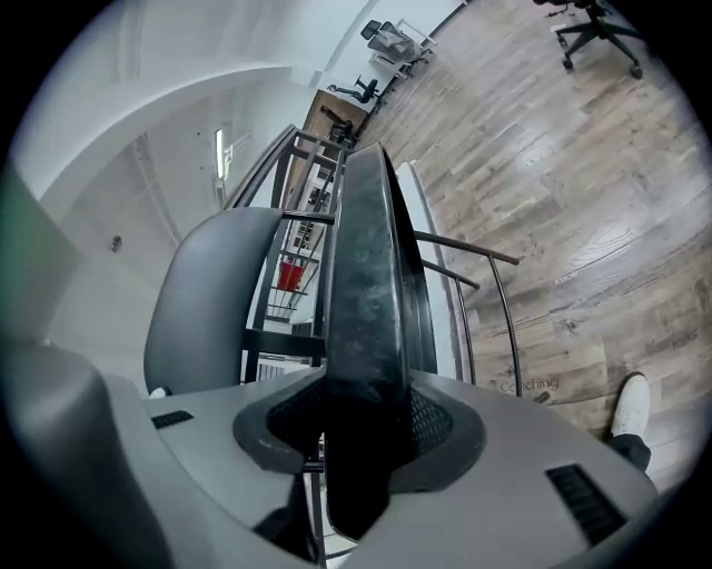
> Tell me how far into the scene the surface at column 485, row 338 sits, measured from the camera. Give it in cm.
55.3 cm.
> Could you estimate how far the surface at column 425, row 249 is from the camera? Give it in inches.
34.2 in.
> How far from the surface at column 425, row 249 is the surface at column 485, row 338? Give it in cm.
53.0 cm.
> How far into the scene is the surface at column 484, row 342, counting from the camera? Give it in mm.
552 mm.
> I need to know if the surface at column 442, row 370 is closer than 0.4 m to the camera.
Nope.
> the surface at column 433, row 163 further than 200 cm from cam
Nope.
